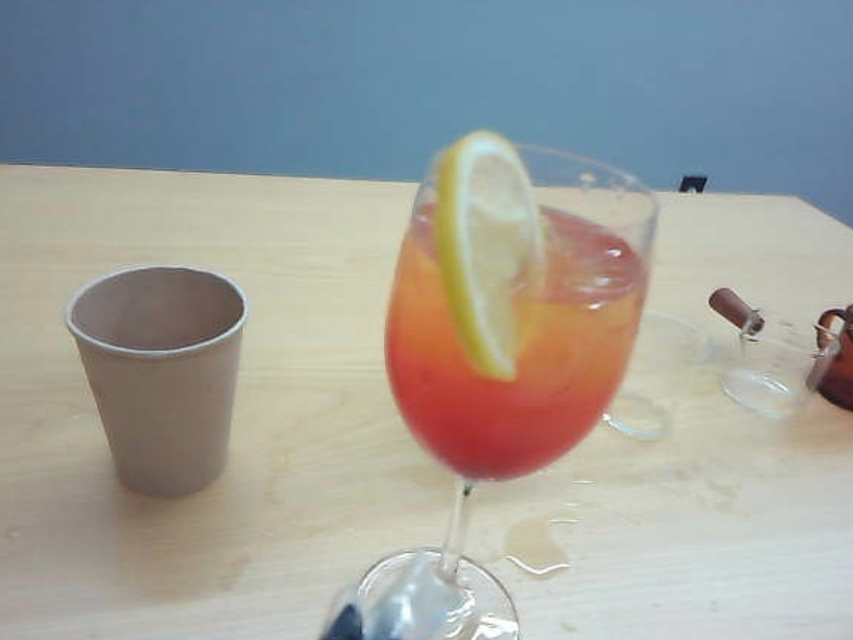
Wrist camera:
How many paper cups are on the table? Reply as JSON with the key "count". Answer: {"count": 1}
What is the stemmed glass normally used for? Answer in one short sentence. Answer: It is used for serving and sipping drinks.
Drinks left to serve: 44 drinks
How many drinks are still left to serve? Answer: 44 drinks
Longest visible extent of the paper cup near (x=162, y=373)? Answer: 11 cm.
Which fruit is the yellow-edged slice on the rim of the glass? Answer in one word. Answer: Lemon
